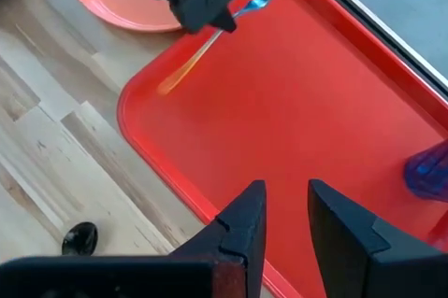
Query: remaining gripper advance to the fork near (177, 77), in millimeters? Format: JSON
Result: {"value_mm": 340}
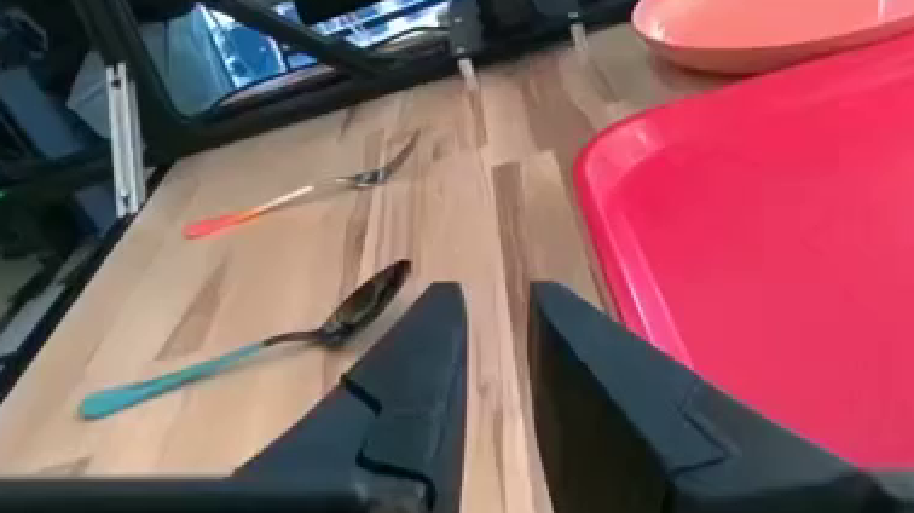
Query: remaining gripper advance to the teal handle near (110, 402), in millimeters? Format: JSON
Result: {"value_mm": 268}
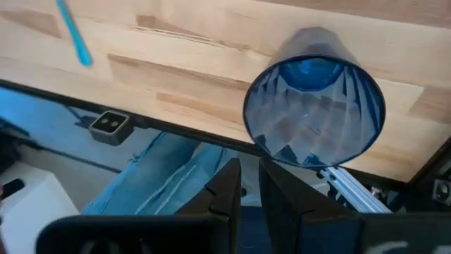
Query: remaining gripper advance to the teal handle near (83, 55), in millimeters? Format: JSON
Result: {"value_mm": 244}
